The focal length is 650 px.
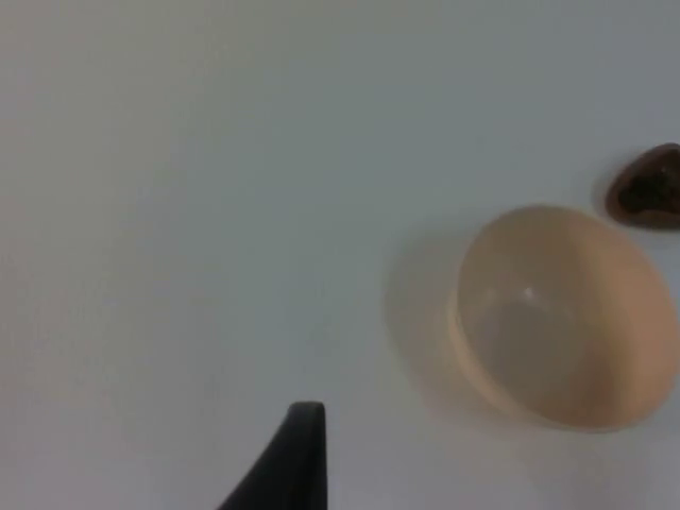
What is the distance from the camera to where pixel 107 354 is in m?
0.391

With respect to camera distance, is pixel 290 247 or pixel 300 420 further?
pixel 290 247

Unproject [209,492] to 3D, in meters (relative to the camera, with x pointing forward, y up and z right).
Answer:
(0.371, -0.128, -0.076)

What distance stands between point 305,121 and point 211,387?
0.709ft

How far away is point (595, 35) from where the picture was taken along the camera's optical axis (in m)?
0.612

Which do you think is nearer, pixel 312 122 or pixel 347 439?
pixel 347 439

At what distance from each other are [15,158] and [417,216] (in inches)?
10.89

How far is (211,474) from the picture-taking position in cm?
37.6

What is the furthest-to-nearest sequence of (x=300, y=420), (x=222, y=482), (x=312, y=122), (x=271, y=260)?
(x=312, y=122) > (x=271, y=260) > (x=222, y=482) > (x=300, y=420)

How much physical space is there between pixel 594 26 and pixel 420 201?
0.928ft

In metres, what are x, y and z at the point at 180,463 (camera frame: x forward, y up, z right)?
(0.374, -0.112, -0.094)

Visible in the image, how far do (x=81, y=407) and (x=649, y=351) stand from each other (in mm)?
363

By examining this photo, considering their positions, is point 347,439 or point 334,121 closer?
point 347,439

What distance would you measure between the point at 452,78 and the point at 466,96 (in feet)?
0.068

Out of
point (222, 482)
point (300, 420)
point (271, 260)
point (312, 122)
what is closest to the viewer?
point (300, 420)

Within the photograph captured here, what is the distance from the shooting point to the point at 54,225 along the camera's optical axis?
418 millimetres

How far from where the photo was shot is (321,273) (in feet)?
1.461

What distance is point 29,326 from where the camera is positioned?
0.388 m

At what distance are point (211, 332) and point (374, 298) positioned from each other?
0.112 meters

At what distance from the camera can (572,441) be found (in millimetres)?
434

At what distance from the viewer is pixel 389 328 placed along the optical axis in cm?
43.9

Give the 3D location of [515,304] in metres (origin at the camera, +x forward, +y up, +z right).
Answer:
(0.469, -0.027, 0.123)

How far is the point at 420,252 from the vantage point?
0.470m
